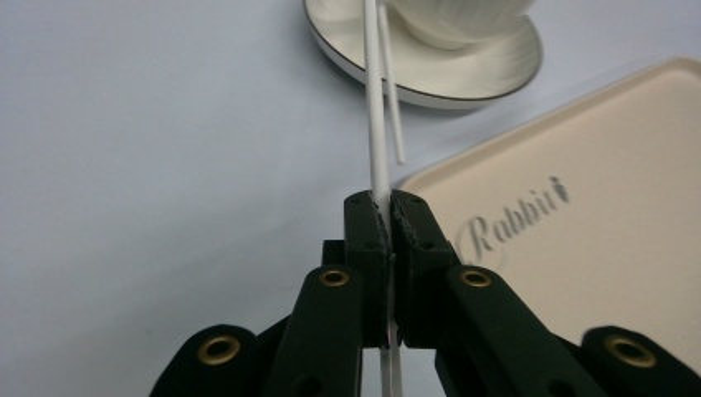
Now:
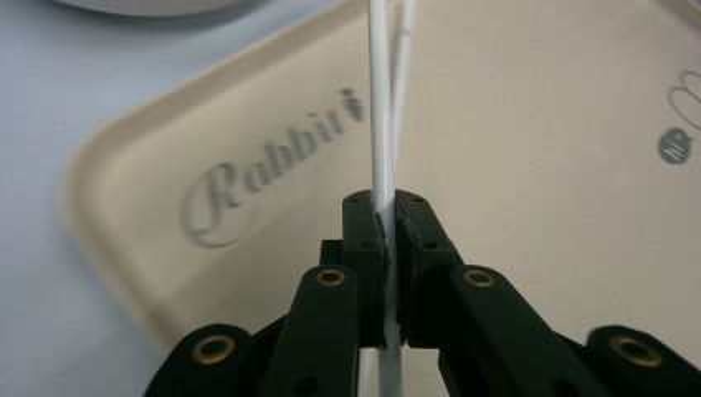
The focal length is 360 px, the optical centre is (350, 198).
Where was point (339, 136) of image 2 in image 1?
[553, 211]
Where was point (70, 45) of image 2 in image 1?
[370, 117]
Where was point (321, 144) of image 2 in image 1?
[542, 215]
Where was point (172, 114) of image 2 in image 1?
[445, 176]
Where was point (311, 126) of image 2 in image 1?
[533, 200]
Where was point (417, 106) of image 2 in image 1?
[605, 198]
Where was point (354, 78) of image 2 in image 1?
[558, 170]
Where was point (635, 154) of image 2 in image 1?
out of view
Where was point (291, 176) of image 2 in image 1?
[525, 234]
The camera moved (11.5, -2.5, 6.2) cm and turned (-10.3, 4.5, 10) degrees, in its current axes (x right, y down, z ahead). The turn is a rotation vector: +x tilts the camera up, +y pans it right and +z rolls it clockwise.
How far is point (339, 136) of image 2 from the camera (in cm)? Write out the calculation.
Same point in image 1: (553, 211)
Lens distortion: small
With the camera's turn undone = (553, 211) rotated by (10.3, -4.5, -10) degrees = (514, 115)
Disparity in x = 514 - 339 = 175 px
Pixels from centre = 514 - 350 = 164 px
Depth = (focal length * move right - pixels from centre * move ahead) / disparity = (360 * 11.5 - 164 * 6.2) / 175 = (4140 - 1016.8) / 175 = 3123.2 / 175 = 17.8 cm
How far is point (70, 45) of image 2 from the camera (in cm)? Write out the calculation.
Same point in image 1: (370, 117)
Lens distortion: small
With the camera's turn undone = (370, 117) rotated by (10.3, -4.5, -10) degrees = (321, 46)
Disparity in x = 321 - 70 = 251 px
Pixels from centre = 321 - 350 = -29 px
Depth = (focal length * move right - pixels from centre * move ahead) / disparity = (360 * 11.5 - (-29) * 6.2) / 251 = (4140 - (-179.8)) / 251 = 4319.8 / 251 = 17.2 cm
